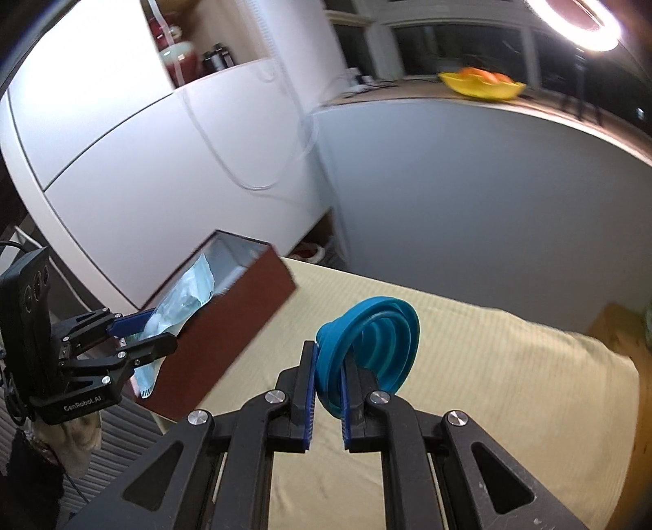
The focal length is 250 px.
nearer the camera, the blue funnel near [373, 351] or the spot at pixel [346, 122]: the blue funnel near [373, 351]
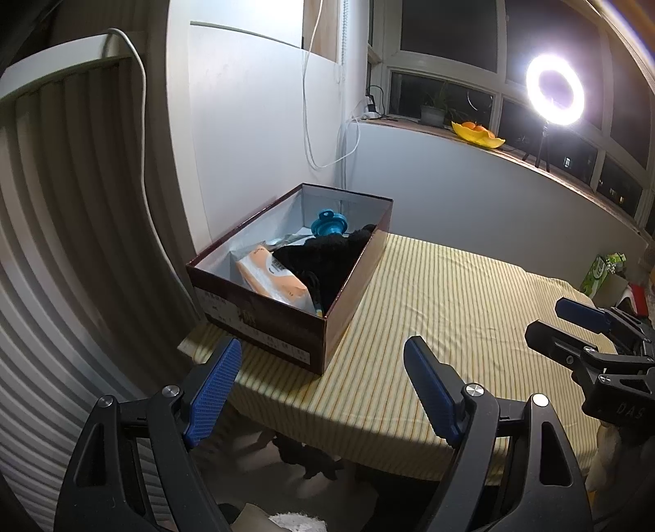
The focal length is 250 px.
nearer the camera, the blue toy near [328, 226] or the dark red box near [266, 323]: the dark red box
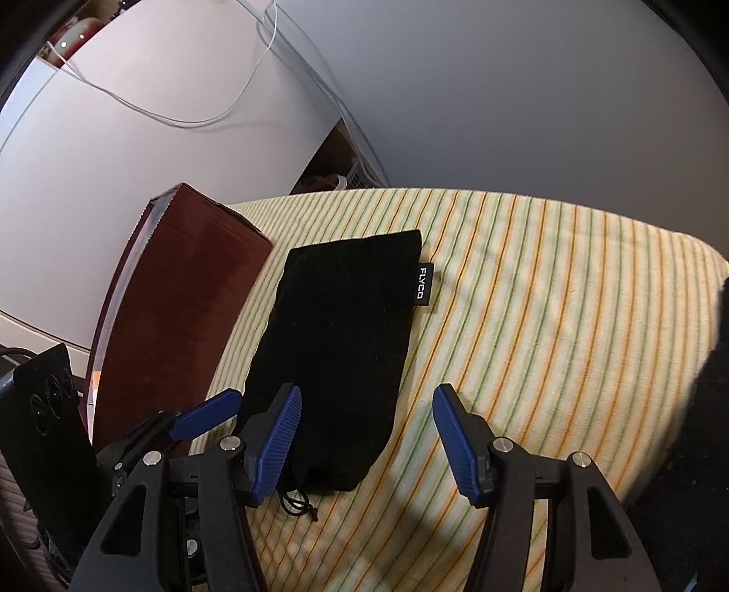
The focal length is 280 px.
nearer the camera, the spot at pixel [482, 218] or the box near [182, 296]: the spot at pixel [482, 218]
